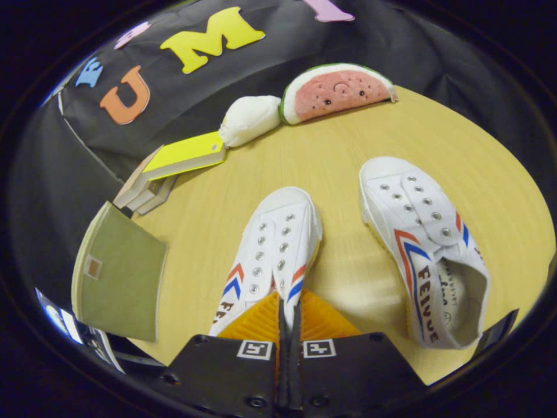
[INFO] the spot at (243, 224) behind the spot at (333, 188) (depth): 4.0 centimeters
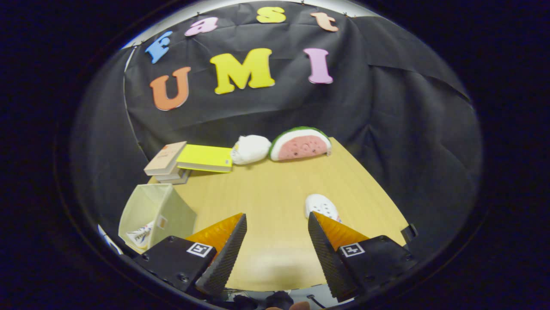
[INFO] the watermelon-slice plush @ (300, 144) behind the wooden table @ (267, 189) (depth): 11.5 centimeters
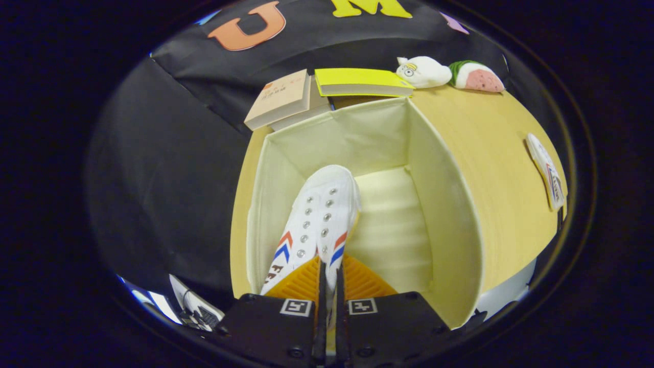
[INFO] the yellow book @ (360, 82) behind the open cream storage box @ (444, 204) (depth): 16.9 centimeters
